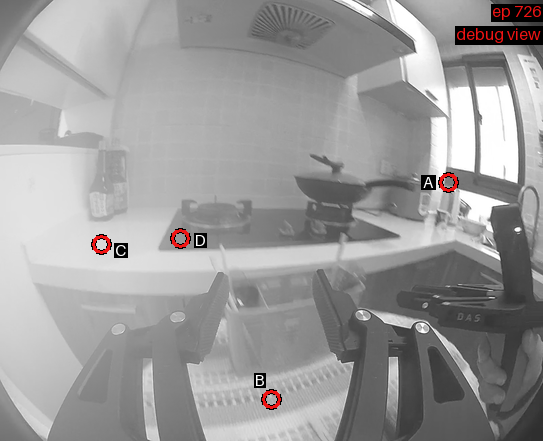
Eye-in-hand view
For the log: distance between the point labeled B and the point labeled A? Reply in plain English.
The distance of the point labeled B from the point labeled A is about 170.3 centimeters.
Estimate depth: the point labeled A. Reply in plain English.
Measured from the camera, the point labeled A is 112.1 centimeters away.
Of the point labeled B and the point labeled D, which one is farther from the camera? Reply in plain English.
Of the point labeled D and the point labeled B, the more distant from the viewpoint is the point labeled D.
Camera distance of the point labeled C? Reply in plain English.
The distance from the camera to the point labeled C is 37.5 centimeters.
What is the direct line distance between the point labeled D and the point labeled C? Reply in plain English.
The real-world distance between the point labeled D and the point labeled C is approximately 20.8 centimeters.
